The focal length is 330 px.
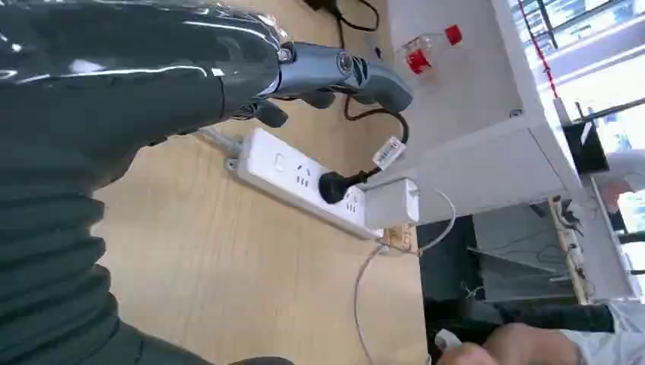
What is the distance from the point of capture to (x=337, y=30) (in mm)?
516

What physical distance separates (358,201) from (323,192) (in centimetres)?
7.0

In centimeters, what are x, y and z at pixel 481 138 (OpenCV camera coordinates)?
(16.1, -4.8, 34.3)

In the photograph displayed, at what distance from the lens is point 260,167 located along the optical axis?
0.292 metres

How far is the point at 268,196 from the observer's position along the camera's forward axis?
0.321 metres

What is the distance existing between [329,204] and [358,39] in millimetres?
336

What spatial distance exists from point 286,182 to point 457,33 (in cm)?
43.5

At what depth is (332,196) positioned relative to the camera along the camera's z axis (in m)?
0.353

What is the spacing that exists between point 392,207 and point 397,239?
0.122m

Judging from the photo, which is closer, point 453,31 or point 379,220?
point 379,220

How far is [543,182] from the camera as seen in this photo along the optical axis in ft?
1.295

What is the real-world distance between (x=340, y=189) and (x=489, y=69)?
0.316 meters

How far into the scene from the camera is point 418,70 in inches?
22.55

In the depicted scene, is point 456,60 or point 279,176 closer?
point 279,176

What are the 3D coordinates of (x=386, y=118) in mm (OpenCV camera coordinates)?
(103, -118, 583)

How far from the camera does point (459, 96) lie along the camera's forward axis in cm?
49.3

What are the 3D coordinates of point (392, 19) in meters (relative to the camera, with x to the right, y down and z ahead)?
(0.142, -0.364, 0.714)

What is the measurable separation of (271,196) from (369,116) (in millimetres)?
269

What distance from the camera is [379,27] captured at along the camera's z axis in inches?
25.71

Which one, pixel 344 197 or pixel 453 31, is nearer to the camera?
pixel 344 197

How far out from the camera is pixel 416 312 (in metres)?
0.507
